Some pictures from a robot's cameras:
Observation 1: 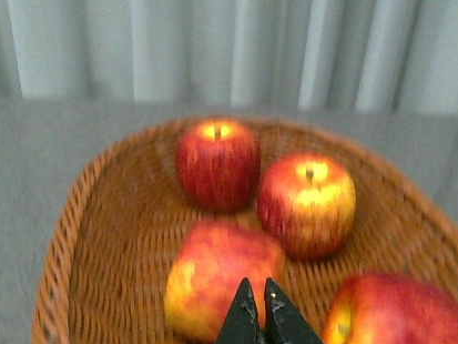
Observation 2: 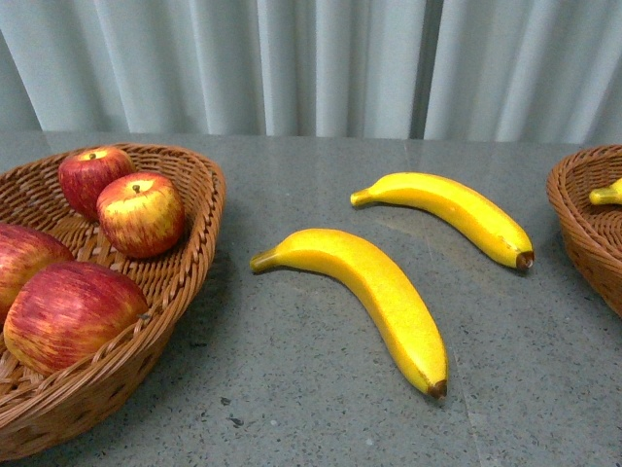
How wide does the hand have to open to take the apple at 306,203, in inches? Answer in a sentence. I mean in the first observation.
The span of the apple at 306,203 from edge to edge is 2.6 in.
